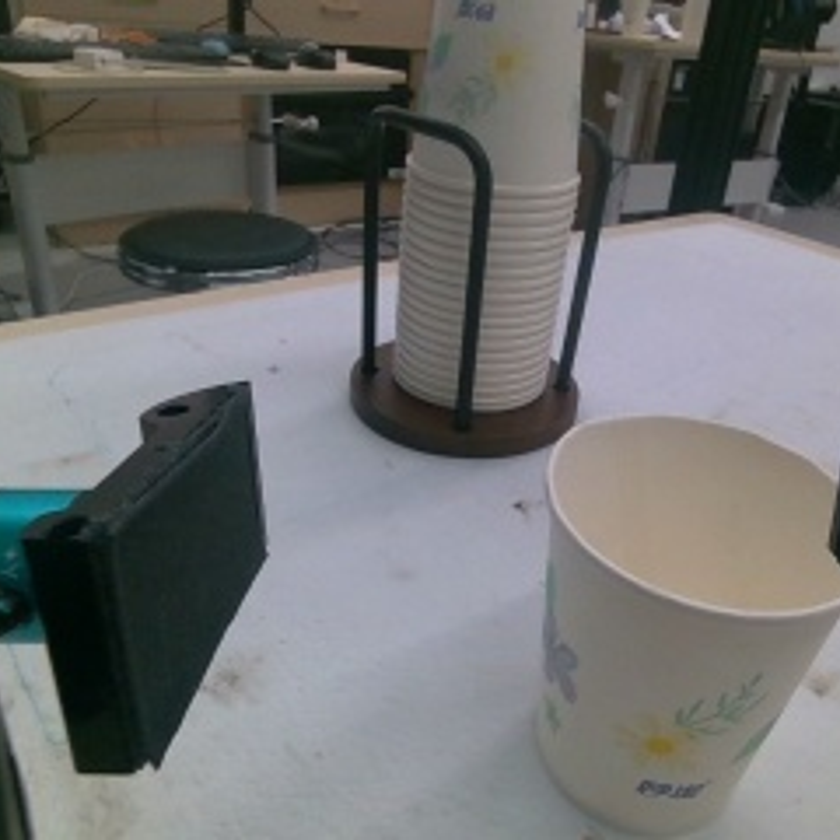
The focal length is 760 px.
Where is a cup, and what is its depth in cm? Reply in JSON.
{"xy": [684, 603], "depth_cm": 13.3}
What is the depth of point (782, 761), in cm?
20.1
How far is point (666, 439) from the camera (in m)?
0.19
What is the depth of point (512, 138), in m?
0.28
